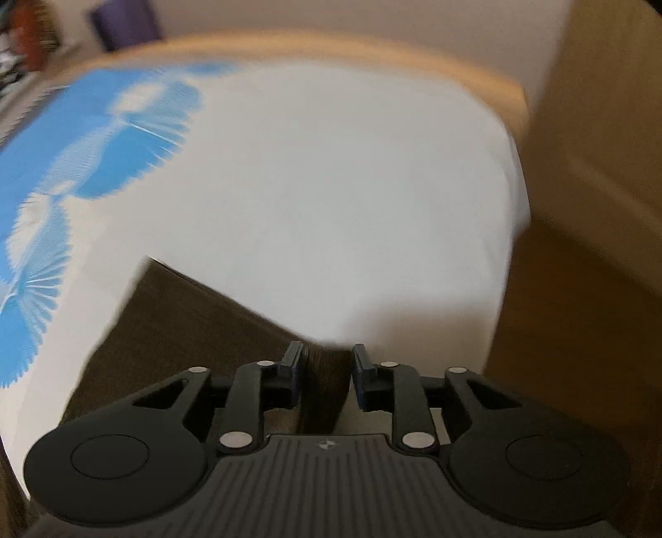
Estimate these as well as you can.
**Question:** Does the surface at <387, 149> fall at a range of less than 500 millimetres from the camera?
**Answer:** yes

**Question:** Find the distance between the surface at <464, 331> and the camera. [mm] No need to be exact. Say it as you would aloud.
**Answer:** two hundred seven millimetres

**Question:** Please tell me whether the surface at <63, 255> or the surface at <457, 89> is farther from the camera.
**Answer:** the surface at <457, 89>

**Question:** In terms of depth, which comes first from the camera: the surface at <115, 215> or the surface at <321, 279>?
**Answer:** the surface at <321, 279>

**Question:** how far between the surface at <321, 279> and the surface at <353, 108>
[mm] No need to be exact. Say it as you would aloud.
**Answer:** two hundred fifteen millimetres

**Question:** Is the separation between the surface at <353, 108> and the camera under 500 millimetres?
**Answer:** yes

